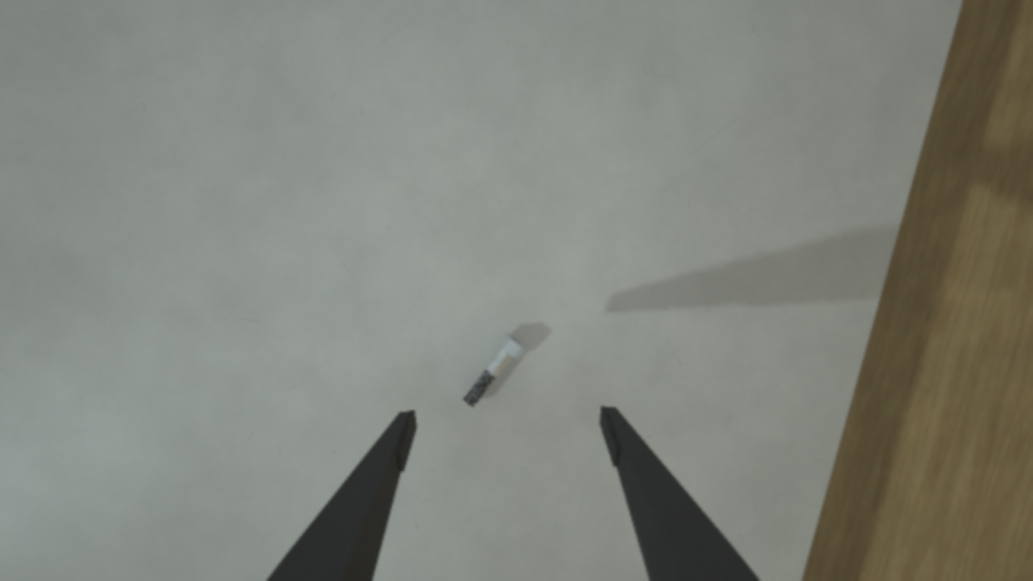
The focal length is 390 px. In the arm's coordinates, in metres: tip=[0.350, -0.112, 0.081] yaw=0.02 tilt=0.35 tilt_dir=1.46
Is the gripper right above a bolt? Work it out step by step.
Bolt: at (494, 368)
Spot straight below the gripper: (502, 371)
Offset right in the picture: about -0.004 m
Offset up in the picture: about 0.004 m
Picture right, in the arm's axes = (cos(yaw), sin(yaw)) = (cos(0.02), sin(0.02)) = (1.000, 0.020)
Picture up, in the arm's axes = (-sin(yaw), cos(yaw)) = (-0.020, 1.000)
Move = offset right * picture right + offset up * picture up = -0.004 * (1.000, 0.020) + 0.004 * (-0.020, 1.000) = (-0.004, 0.004) m
New position = tip + move = (0.350, -0.112) + (-0.004, 0.004) = (0.346, -0.108) m
Length of the move = sqrt((-0.004)^2 + 0.004^2) = 0.006 m
Lined up (within 0.02 m)? 0.006 < 0.02, so yes
